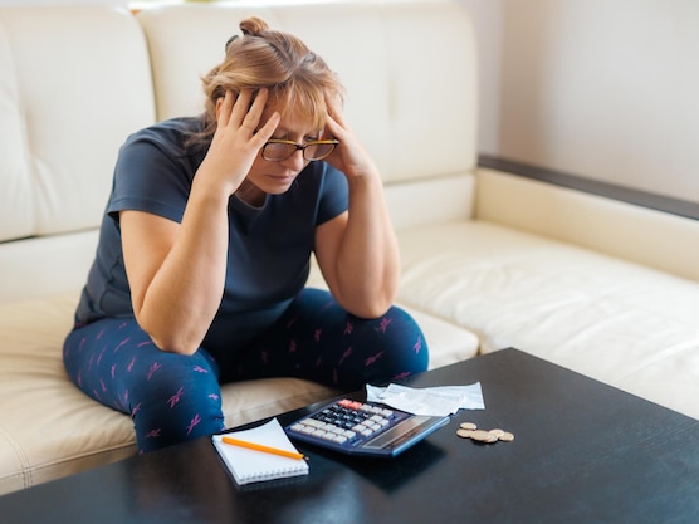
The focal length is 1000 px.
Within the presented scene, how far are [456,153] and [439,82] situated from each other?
220 millimetres

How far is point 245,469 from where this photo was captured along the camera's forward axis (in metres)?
1.30

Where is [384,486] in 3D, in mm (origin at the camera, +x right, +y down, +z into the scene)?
(45, 290, 1291)

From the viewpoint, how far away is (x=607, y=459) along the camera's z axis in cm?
136

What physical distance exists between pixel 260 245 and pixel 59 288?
2.23 feet

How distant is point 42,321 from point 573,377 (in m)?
1.09

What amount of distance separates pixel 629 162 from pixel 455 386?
154 cm

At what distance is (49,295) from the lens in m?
2.23

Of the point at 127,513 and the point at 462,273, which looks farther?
the point at 462,273

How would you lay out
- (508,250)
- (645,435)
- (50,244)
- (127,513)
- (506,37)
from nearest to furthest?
(127,513) < (645,435) < (50,244) < (508,250) < (506,37)

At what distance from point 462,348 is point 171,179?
2.35 ft

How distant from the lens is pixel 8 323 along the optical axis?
203 cm

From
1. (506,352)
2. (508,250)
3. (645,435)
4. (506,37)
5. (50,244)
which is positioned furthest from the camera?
(506,37)

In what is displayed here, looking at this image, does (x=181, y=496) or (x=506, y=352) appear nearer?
(x=181, y=496)

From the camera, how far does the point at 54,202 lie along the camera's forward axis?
2.20 metres

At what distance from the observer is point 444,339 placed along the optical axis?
2024 millimetres

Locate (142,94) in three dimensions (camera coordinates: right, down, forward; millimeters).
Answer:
(-474, -383, 2287)

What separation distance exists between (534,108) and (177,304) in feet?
6.54

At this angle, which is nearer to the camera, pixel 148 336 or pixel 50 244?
pixel 148 336

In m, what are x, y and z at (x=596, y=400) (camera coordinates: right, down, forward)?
(0.38, 0.21, 1.56)

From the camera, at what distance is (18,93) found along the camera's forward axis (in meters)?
2.14

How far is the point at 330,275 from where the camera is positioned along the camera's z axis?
73.3 inches

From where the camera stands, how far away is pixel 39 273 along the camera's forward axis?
2206 millimetres
